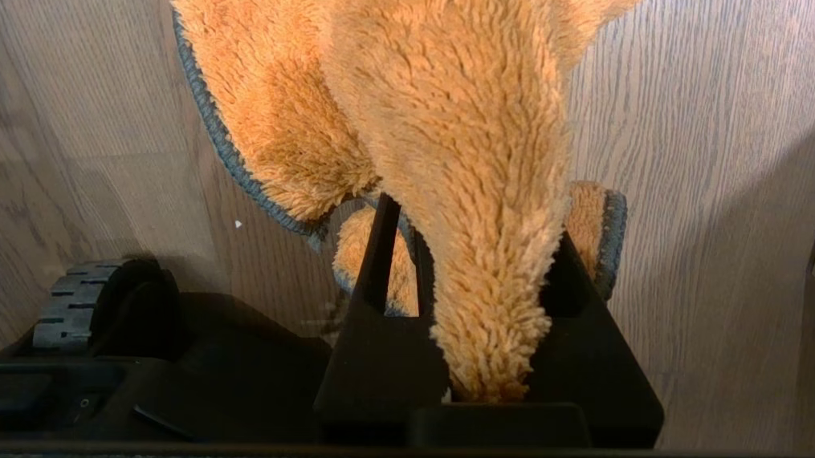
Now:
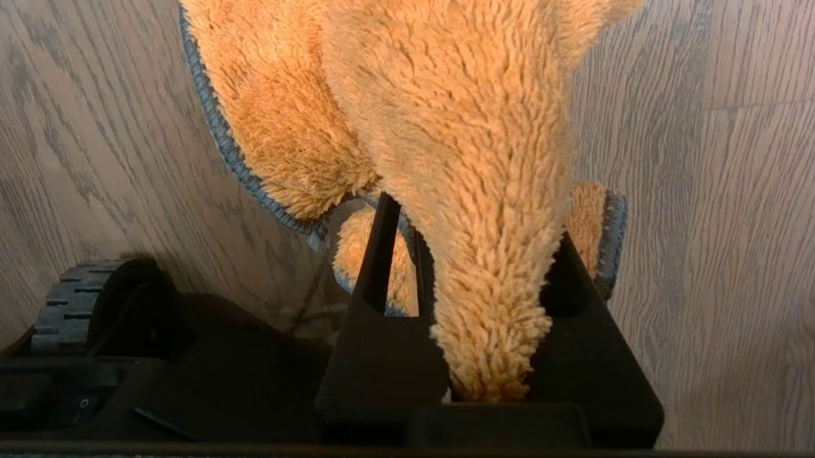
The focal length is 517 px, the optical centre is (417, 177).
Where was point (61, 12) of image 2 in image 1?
out of view
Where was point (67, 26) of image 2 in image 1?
out of view
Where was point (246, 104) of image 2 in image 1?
moved
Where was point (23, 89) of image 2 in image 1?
out of view
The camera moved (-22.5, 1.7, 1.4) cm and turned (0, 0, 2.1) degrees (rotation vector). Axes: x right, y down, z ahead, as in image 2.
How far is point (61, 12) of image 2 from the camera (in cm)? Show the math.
In image 1: out of view, so can't triangulate
Estimated depth ≈ 43.9 cm
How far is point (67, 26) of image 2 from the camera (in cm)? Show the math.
In image 1: out of view, so can't triangulate
Estimated depth ≈ 44.4 cm
